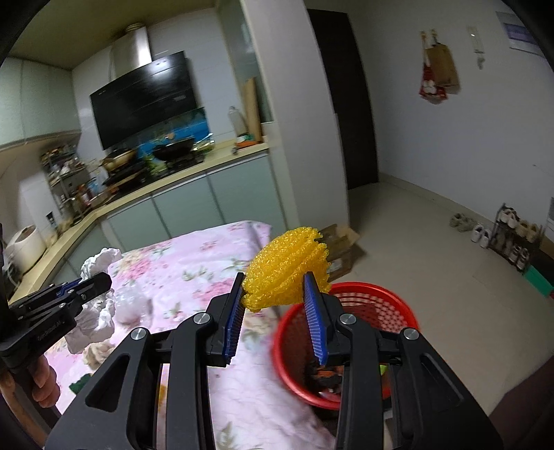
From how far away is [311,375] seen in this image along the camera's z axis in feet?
1.006

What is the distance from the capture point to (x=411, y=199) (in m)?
1.731

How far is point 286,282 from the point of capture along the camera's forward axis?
12.0 centimetres

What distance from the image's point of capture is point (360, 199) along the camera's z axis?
1.960m

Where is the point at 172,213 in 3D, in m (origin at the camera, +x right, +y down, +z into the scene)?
(-0.616, -0.084, 1.177)

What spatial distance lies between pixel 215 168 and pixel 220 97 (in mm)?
751

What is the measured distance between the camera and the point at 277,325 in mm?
304

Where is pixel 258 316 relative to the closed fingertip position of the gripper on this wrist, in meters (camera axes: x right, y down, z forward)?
(-0.026, 0.097, 0.171)

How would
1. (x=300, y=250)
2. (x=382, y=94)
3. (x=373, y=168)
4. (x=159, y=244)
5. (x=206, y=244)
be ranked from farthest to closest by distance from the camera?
(x=373, y=168) > (x=382, y=94) > (x=159, y=244) > (x=206, y=244) > (x=300, y=250)

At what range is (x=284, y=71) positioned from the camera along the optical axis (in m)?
0.787

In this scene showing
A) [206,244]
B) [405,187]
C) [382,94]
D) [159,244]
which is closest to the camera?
[206,244]

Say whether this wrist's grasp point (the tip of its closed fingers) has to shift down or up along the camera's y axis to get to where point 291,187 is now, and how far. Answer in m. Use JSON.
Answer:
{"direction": "up", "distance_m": 0.238}

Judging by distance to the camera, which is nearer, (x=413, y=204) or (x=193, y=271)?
(x=193, y=271)

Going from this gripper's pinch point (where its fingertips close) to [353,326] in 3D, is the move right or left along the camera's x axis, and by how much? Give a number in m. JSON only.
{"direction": "right", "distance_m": 0.029}

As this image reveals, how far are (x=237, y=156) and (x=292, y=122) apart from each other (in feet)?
1.298

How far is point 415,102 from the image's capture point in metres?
1.323

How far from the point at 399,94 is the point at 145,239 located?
2386 millimetres

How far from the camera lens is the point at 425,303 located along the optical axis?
85.8 cm

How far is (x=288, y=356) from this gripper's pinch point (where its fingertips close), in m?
0.211

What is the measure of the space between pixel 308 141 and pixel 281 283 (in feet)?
3.199

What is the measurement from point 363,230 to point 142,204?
60.55 inches

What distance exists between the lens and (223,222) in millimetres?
1305

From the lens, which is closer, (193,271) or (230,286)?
(230,286)

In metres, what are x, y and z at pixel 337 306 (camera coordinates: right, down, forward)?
(0.028, 0.036, 0.089)

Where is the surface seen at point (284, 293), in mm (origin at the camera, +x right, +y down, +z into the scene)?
(5, 38, 119)

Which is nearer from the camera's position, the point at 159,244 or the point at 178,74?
the point at 159,244

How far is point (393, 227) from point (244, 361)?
1575 mm
